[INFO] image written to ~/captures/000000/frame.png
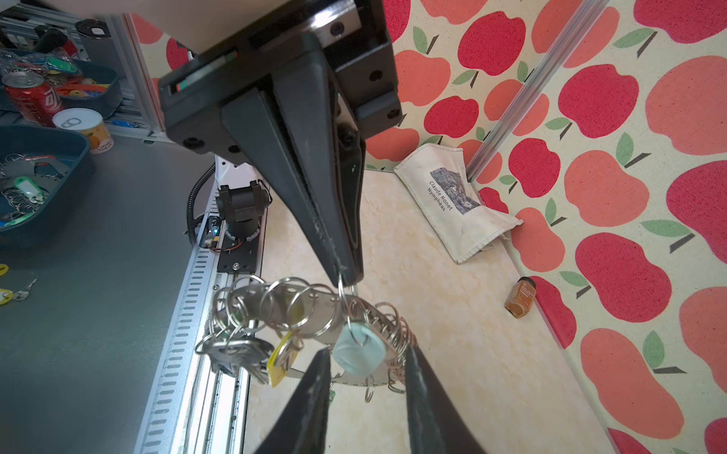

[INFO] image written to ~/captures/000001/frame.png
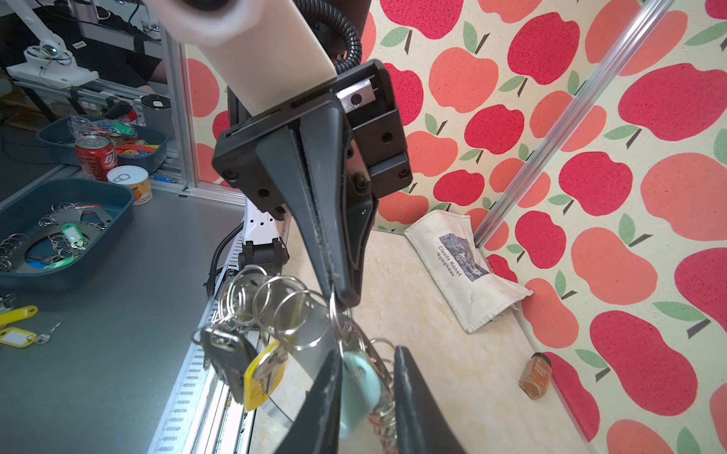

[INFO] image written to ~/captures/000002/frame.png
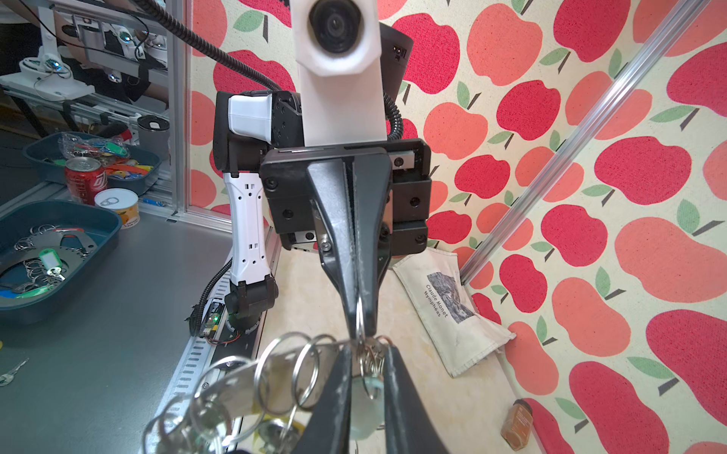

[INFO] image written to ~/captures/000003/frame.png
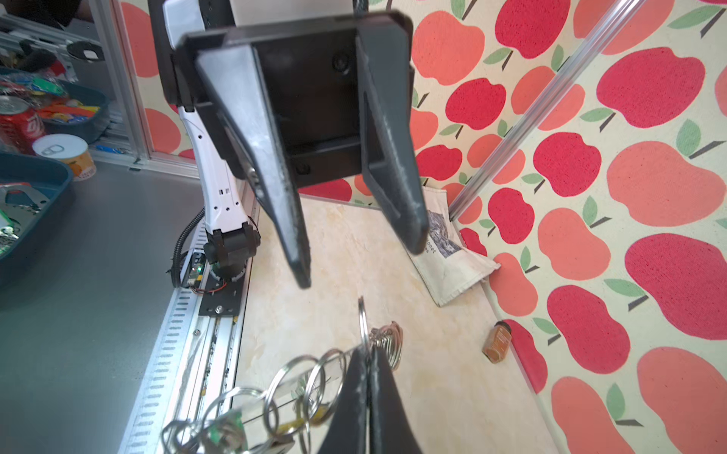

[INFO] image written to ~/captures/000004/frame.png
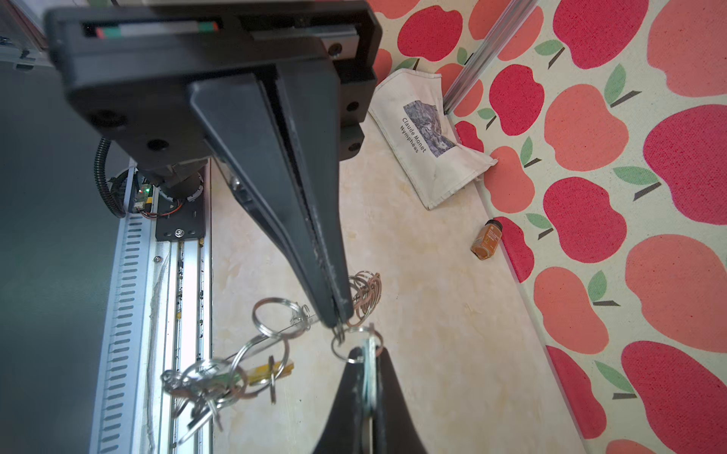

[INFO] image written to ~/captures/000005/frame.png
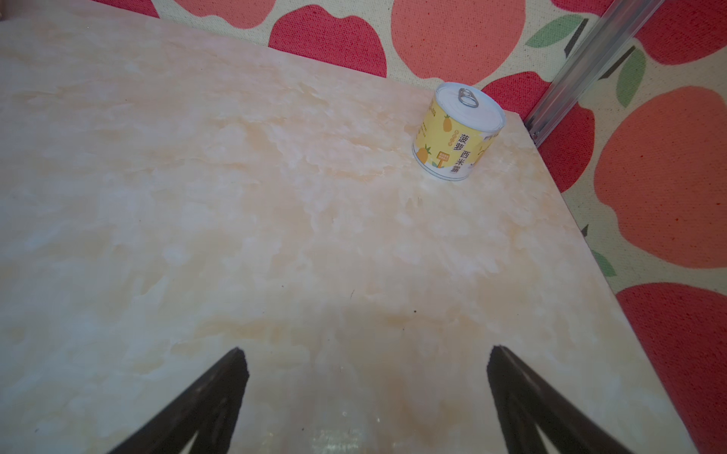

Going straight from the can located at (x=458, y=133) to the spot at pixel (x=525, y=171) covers 142 millimetres.
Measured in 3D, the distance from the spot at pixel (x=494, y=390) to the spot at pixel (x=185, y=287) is 176 millimetres.
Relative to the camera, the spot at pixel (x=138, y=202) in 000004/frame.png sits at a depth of 449 millimetres.
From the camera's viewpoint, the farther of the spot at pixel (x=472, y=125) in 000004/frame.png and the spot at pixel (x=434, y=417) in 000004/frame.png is the spot at pixel (x=472, y=125) in 000004/frame.png.
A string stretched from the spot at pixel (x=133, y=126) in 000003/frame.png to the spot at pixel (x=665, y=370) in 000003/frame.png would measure 1238 millimetres.
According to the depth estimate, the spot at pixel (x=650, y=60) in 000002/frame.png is 634 millimetres from the camera.
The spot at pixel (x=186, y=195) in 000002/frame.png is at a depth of 734 millimetres.
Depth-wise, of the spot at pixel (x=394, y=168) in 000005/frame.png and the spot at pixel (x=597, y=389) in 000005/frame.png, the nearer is the spot at pixel (x=597, y=389) in 000005/frame.png.
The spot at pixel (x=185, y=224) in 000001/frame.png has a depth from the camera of 651 millimetres.
